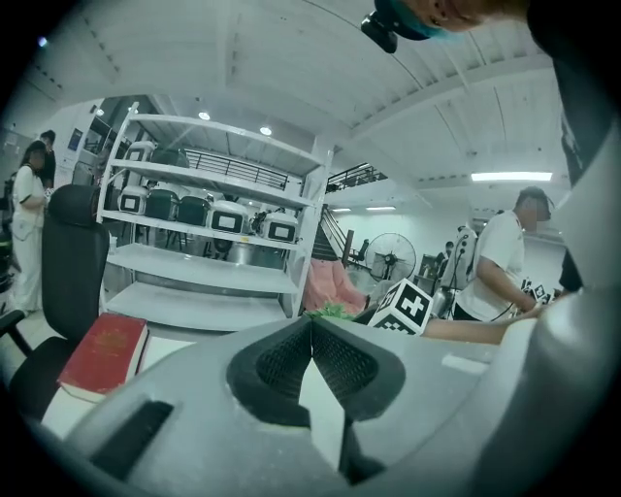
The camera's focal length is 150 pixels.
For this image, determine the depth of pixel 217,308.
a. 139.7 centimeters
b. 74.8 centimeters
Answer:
a
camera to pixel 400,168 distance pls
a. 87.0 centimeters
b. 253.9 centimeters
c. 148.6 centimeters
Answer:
b
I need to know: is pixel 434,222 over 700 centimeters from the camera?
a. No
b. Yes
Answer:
a
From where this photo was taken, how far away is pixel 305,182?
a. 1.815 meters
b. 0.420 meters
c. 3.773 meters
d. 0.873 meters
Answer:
a
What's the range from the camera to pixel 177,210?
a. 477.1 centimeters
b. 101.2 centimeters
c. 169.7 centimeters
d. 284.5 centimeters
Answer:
b
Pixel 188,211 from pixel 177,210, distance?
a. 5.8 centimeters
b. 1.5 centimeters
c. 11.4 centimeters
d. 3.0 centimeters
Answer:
c
